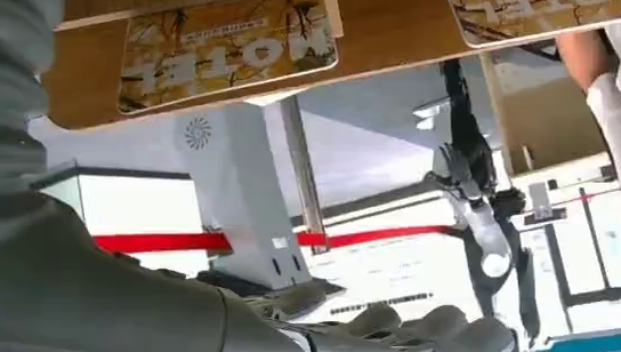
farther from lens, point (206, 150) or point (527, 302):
point (527, 302)
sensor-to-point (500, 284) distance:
165cm
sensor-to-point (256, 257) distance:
134cm
